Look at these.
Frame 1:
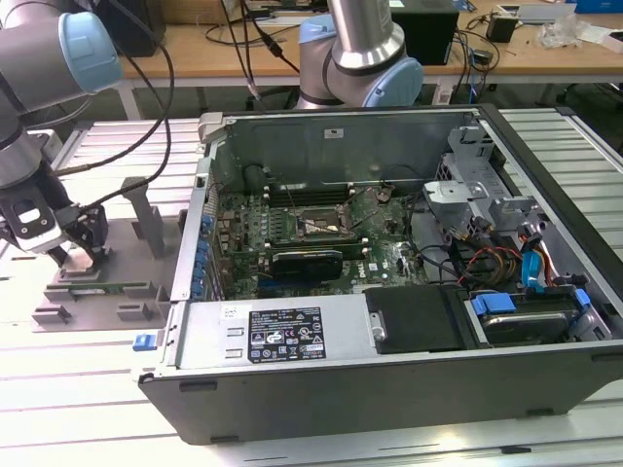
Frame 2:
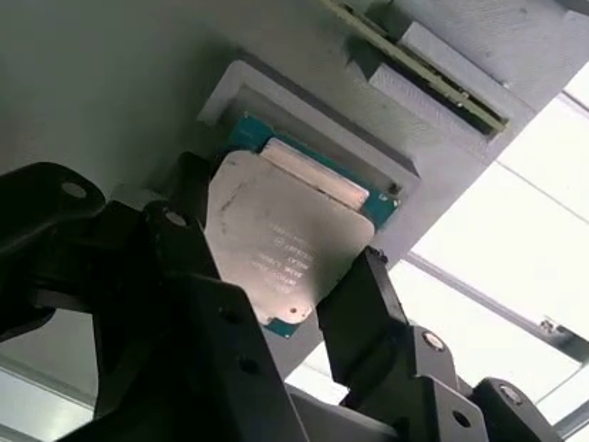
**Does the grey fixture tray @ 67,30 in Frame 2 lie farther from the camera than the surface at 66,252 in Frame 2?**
Yep.

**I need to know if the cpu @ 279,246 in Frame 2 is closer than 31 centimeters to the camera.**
Yep.

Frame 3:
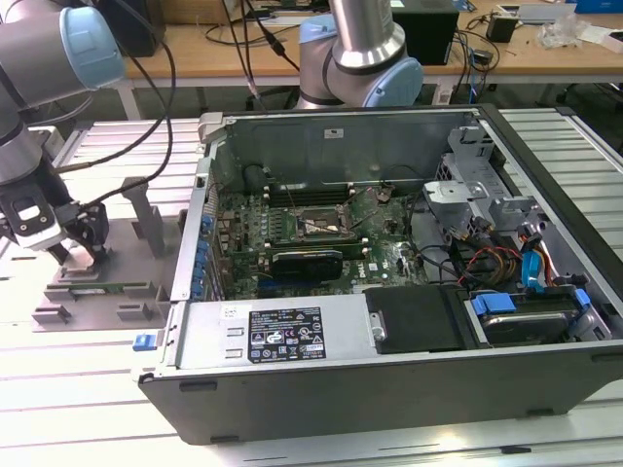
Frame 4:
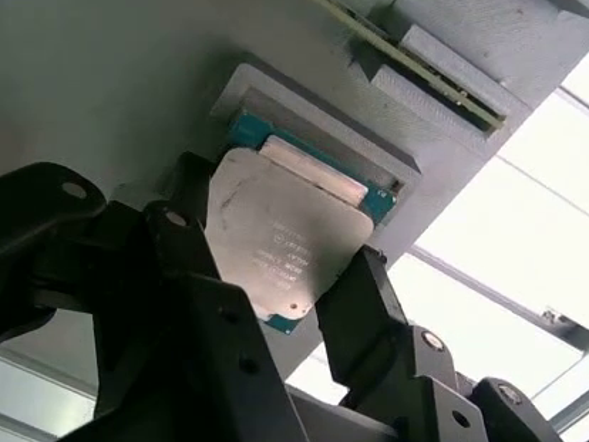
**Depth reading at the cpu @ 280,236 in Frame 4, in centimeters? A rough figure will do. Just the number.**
15

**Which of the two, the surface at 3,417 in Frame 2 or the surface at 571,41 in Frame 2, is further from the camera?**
surface at 3,417 in Frame 2

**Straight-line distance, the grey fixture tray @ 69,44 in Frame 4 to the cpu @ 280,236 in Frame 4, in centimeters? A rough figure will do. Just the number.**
8

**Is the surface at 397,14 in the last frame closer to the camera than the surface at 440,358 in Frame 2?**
Nope.

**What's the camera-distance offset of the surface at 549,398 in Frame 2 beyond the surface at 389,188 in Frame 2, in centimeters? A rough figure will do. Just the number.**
6

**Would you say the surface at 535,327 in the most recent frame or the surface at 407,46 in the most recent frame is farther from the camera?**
surface at 535,327 in the most recent frame

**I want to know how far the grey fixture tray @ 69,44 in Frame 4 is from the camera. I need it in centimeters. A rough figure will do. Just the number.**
15

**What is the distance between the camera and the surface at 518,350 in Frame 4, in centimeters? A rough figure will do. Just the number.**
21

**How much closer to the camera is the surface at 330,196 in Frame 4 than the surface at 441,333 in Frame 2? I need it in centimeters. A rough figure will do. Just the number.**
6

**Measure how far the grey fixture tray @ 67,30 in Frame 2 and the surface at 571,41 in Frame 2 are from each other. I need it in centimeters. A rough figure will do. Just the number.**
12

